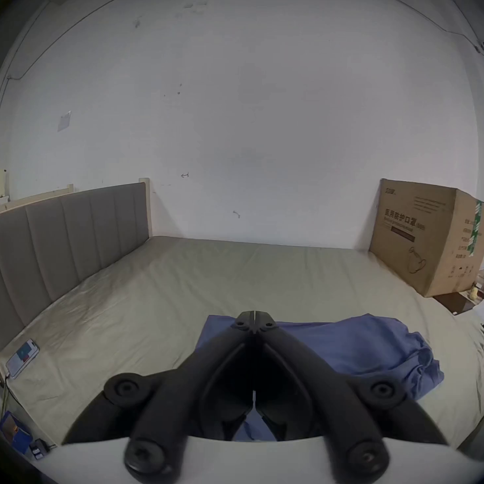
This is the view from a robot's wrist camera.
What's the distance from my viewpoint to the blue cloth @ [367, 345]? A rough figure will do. 379 millimetres
